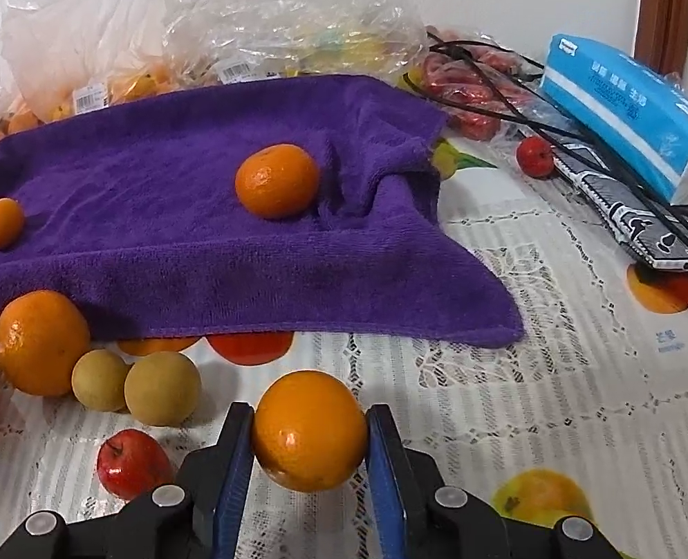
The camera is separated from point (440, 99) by 29 centimetres.
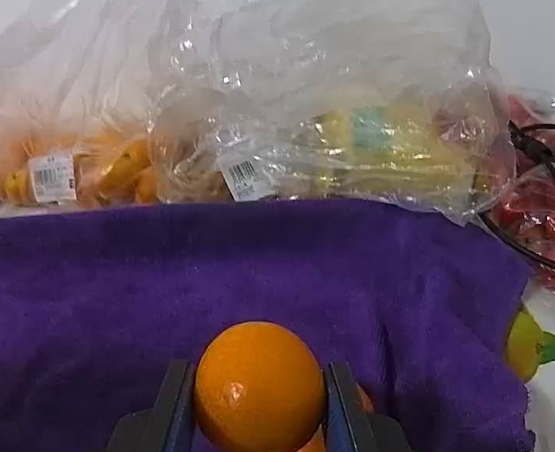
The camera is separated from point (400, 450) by 8 centimetres.
